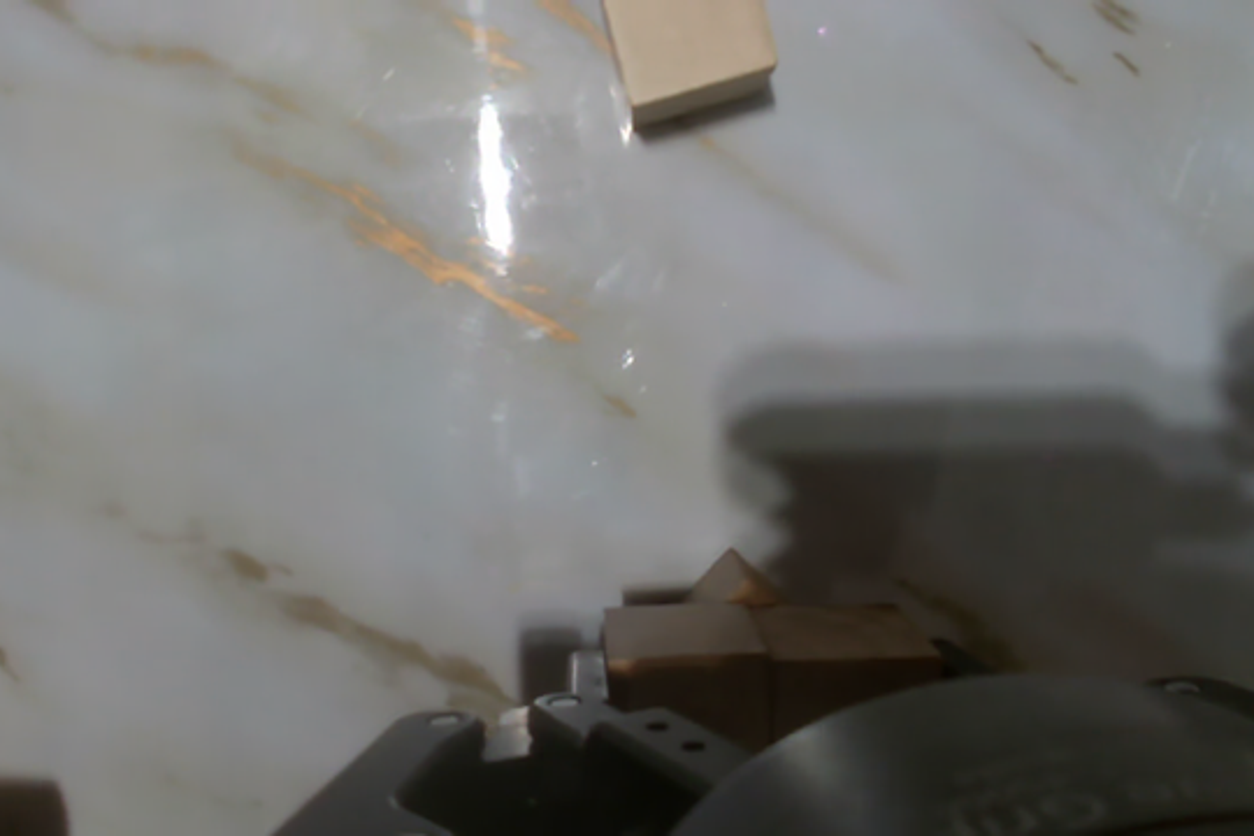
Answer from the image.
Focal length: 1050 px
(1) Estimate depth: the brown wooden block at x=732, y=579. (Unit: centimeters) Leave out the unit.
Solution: 23.5
